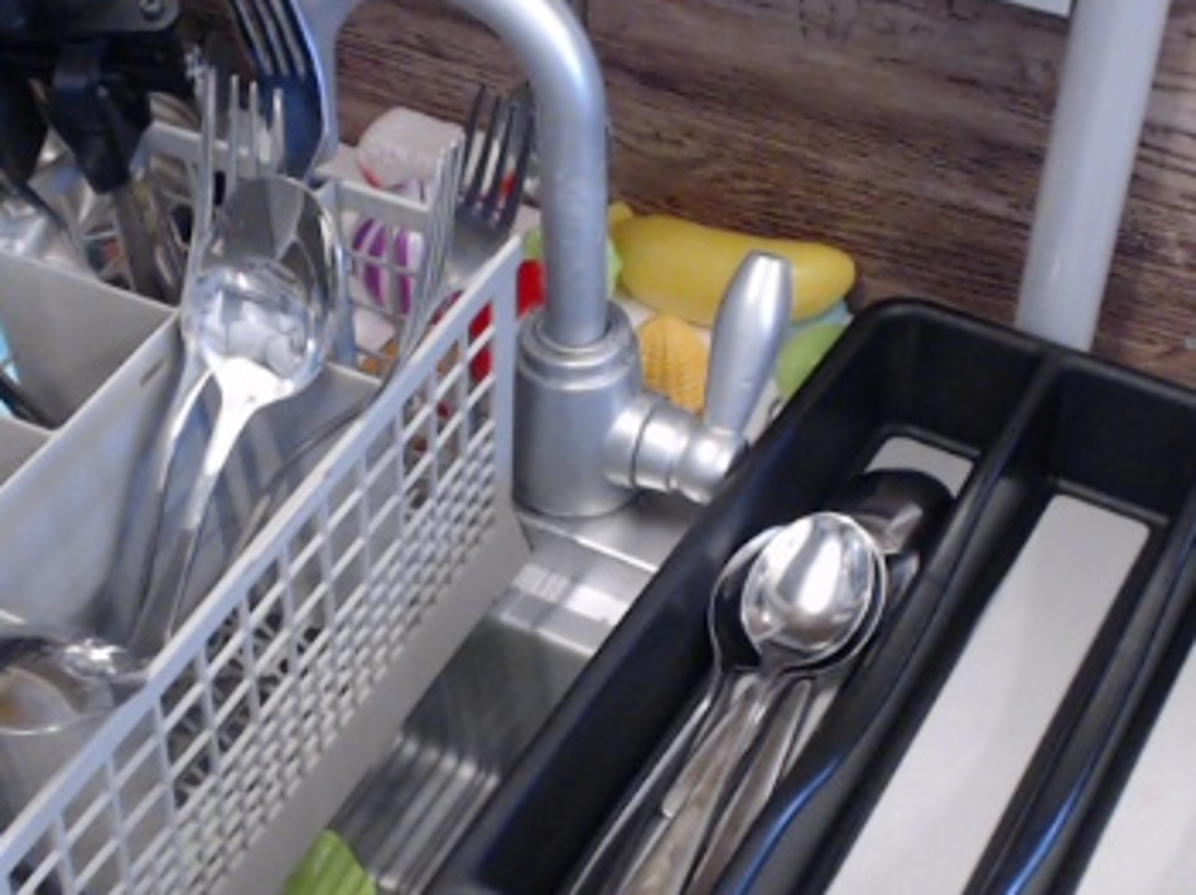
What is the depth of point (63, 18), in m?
0.528
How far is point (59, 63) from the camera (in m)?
0.545
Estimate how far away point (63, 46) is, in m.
0.540
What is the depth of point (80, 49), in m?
0.538
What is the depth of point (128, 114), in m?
0.582
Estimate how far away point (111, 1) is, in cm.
52.9
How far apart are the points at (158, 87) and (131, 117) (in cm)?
4.1
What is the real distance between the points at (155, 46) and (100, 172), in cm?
5.5
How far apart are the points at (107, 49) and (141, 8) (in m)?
0.022
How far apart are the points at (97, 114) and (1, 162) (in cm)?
5.2
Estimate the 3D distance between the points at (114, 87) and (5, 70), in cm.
3.2
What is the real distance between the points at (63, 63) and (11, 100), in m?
0.051
